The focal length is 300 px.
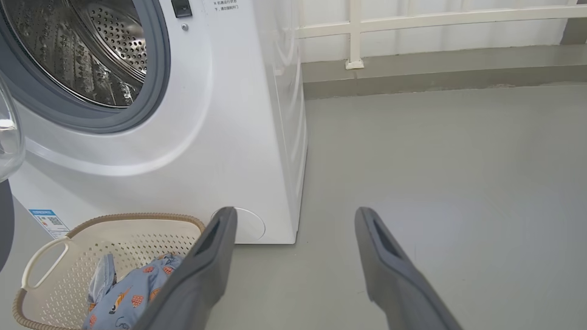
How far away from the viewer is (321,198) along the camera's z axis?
0.708m

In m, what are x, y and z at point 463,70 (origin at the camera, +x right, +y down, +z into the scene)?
(0.570, -0.320, 1.023)

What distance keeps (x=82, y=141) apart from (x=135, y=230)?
0.187 meters

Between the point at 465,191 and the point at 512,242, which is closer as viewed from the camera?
the point at 512,242

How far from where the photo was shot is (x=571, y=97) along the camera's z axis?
0.911 metres

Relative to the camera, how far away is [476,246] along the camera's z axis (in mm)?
554

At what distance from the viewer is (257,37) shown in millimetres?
352

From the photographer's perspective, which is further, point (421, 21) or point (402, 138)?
point (421, 21)

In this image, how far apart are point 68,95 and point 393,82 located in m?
0.945

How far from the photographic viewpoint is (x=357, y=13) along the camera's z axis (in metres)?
1.051

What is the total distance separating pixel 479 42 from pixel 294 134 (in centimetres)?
99.8

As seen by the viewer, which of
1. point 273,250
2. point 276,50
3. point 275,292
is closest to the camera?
point 276,50

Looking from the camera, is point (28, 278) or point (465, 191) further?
point (465, 191)

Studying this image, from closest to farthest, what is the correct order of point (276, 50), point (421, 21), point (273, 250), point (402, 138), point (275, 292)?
point (276, 50), point (275, 292), point (273, 250), point (402, 138), point (421, 21)

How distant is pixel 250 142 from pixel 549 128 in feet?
2.722

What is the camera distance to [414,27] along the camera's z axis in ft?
3.475

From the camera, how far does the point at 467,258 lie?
538 mm

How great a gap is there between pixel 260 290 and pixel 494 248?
0.427 meters

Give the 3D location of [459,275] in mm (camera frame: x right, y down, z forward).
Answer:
(278, 187, 513)

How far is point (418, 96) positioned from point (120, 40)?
90.4cm

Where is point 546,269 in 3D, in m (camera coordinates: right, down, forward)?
(0.420, 0.174, 0.500)

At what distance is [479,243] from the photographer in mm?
559

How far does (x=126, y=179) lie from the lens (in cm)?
52.1
